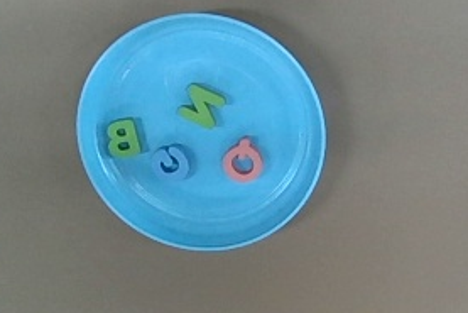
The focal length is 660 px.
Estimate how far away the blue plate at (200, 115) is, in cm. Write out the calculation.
True span ~ 19.8 cm
Edges: (78, 131), (325, 131)
Apparent span = 325 - 78 = 247 px
Depth = focal length * true span / apparent span = 660 * 19.8 / 247 = 52.9 cm
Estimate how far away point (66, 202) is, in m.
0.57
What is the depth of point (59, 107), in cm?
54.3
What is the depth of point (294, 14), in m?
0.52
